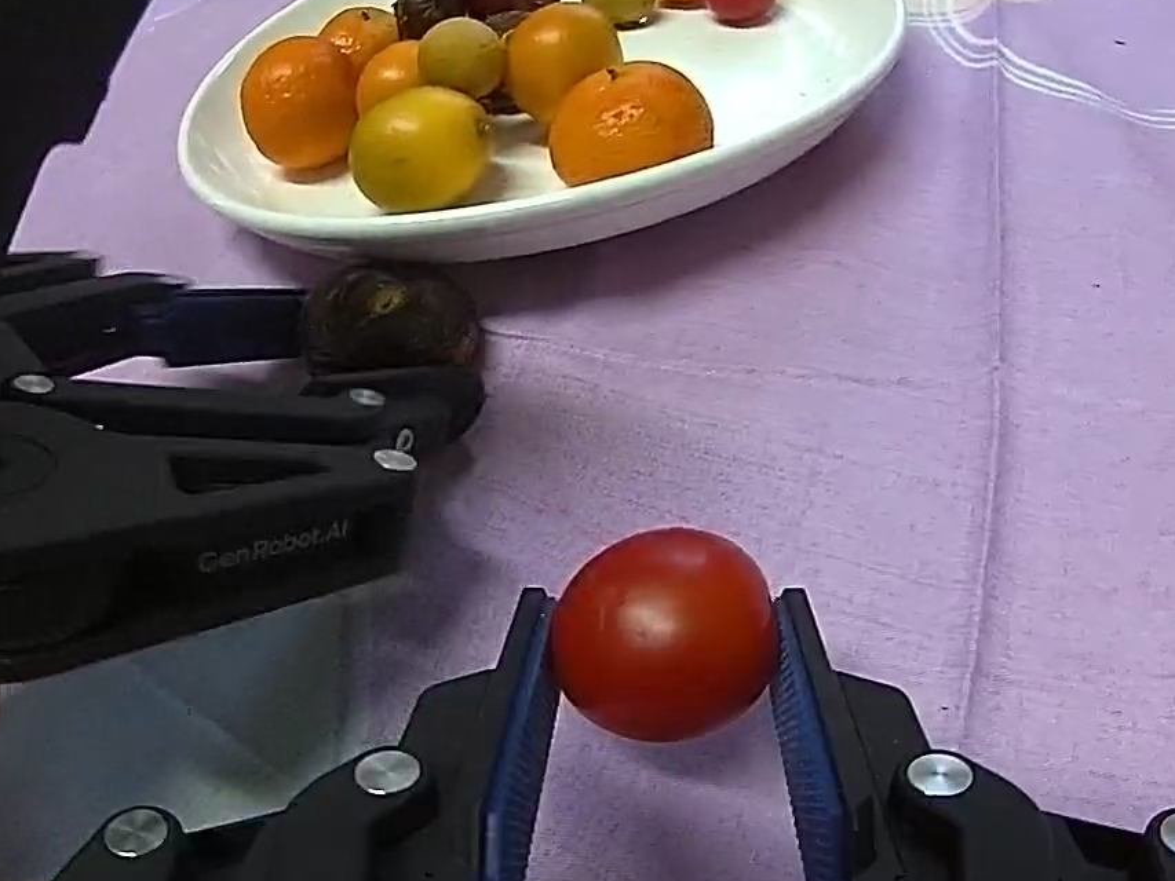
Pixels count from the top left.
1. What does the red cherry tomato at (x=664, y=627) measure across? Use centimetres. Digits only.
2.9
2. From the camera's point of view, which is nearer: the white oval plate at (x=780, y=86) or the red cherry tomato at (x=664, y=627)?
red cherry tomato
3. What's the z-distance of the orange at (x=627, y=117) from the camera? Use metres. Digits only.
0.203
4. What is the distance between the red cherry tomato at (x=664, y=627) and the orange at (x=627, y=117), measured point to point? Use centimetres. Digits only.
14.2
